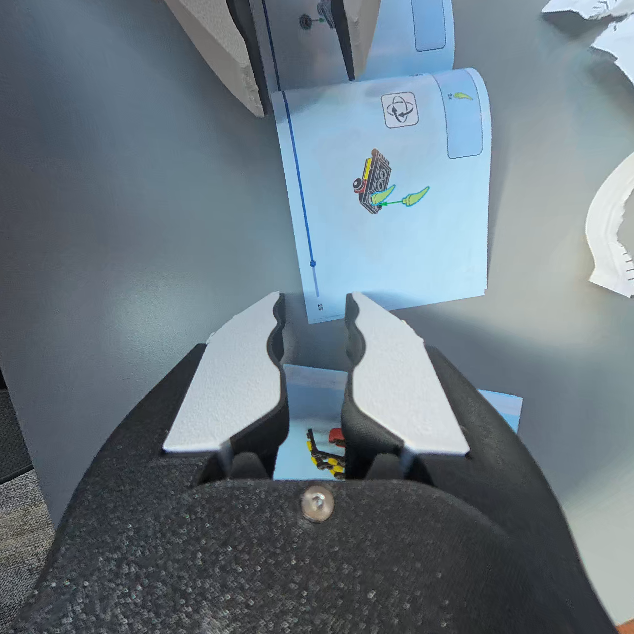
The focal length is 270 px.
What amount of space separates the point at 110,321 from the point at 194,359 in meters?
0.090

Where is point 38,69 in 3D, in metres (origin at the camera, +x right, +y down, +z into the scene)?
(-0.143, -0.127, 0.137)

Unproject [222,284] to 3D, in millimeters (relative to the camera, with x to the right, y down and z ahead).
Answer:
(-51, -17, 145)

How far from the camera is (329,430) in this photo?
0.486 ft

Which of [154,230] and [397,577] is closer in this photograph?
[397,577]

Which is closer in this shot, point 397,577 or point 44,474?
point 397,577

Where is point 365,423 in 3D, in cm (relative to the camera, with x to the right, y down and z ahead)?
(1.2, 2.7, 6.9)

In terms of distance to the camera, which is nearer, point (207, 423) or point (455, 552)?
point (455, 552)

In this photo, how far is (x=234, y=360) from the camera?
0.280 feet

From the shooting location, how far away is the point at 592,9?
0.479ft

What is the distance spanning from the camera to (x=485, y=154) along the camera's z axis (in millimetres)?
134

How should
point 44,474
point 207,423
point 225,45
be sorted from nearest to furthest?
1. point 207,423
2. point 225,45
3. point 44,474

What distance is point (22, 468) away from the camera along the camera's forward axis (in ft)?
0.811

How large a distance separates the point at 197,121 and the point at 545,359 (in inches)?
9.27

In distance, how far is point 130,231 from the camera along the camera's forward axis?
0.464ft

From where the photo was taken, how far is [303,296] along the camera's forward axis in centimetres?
14.8

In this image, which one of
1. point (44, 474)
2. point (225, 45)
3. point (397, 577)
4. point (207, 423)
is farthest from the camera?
point (44, 474)

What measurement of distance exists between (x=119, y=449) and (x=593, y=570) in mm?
258

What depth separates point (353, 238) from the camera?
143 mm

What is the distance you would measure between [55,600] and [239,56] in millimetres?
148

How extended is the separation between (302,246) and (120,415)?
13.1 cm

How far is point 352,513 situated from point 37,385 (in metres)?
0.176

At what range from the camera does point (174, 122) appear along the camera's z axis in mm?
142
